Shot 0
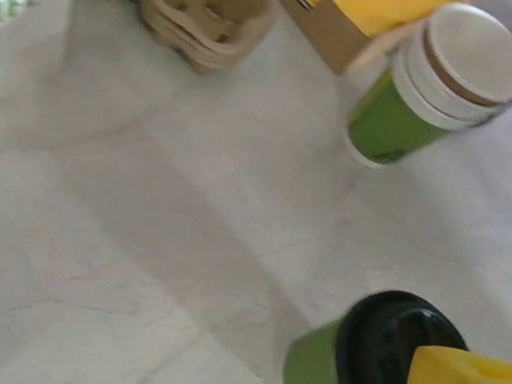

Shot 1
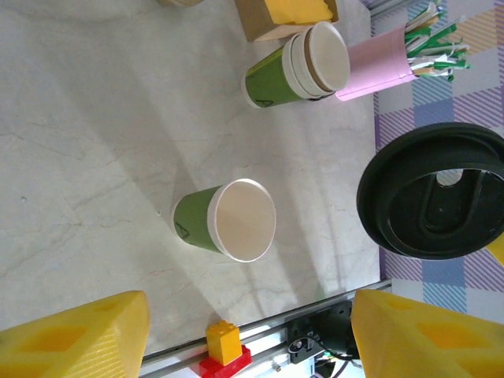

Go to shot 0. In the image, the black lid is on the right.
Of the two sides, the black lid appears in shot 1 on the right.
